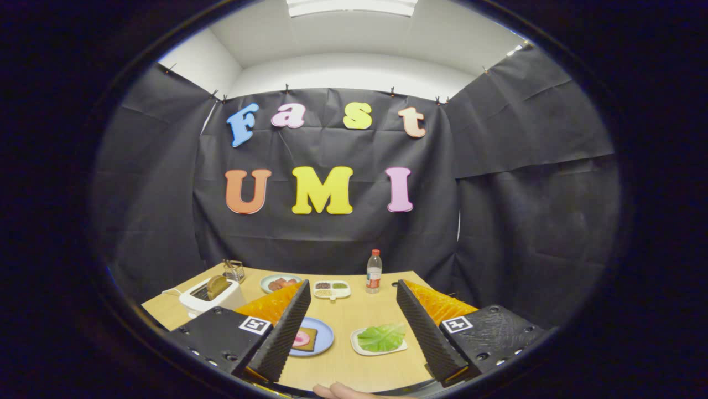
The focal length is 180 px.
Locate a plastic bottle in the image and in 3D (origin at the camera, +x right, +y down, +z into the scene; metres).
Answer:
[374, 271], at (0.061, 0.315, 0.668)

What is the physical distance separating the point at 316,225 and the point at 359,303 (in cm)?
56.5

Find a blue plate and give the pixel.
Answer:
[323, 339]

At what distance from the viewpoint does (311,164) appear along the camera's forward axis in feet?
3.30

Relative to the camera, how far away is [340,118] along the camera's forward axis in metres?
1.04

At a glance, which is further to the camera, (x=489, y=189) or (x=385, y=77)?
(x=385, y=77)

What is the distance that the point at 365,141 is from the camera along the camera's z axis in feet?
3.47

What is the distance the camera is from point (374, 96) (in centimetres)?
107.1

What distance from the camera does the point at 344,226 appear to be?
1022 millimetres

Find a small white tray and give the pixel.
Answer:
(359, 349)

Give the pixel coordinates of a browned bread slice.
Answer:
[216, 286]

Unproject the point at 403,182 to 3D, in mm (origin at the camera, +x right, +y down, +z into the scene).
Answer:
(270, -148, 1054)

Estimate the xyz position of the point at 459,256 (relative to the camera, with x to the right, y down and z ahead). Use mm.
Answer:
(651, 395, 967)

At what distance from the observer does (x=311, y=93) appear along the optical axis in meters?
1.01

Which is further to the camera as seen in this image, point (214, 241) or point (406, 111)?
point (406, 111)

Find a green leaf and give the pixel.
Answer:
(383, 337)

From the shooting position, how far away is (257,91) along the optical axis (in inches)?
37.87

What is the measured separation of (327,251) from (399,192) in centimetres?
58.4

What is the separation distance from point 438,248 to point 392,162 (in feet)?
2.29

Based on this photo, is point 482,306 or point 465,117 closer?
point 482,306

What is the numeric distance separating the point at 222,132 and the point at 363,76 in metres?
1.19

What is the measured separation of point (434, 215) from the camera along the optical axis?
41.32 inches

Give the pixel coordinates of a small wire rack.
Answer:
(234, 270)
